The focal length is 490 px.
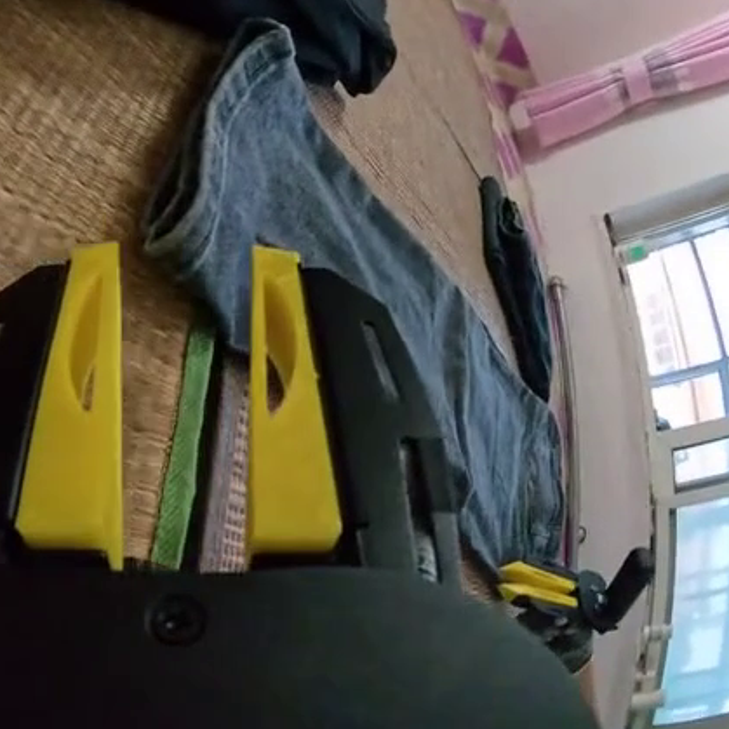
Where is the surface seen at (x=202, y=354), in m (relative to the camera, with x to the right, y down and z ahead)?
(-0.066, -0.003, 0.195)

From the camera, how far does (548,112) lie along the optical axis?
71.76 inches

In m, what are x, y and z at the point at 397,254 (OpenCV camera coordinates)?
(0.029, -0.088, 0.405)

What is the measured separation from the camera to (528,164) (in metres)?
1.98

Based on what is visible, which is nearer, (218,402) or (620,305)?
(218,402)

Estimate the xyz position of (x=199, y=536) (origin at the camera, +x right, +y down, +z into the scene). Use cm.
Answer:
(-6.0, 7.0, 18.4)

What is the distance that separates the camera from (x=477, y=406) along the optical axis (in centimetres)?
55.7

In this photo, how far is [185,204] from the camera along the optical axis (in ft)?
0.55

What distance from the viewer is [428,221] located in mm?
538

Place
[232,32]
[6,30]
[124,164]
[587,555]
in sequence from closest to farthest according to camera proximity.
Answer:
1. [6,30]
2. [124,164]
3. [232,32]
4. [587,555]

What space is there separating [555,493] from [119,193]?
914 mm

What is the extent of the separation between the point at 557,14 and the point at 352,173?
6.577 feet

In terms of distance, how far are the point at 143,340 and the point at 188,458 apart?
50 millimetres

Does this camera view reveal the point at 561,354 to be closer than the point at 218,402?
No

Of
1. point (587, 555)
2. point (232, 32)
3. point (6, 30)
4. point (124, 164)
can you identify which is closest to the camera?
point (6, 30)

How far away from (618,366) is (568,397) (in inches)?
9.37

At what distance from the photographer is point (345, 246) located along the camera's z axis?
1.035 ft

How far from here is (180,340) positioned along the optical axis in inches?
7.24

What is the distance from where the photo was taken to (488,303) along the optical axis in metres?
0.71

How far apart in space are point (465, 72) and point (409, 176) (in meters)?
0.93

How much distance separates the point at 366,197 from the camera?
1.190 feet

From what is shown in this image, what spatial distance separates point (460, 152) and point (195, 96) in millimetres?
683

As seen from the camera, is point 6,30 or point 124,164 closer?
point 6,30
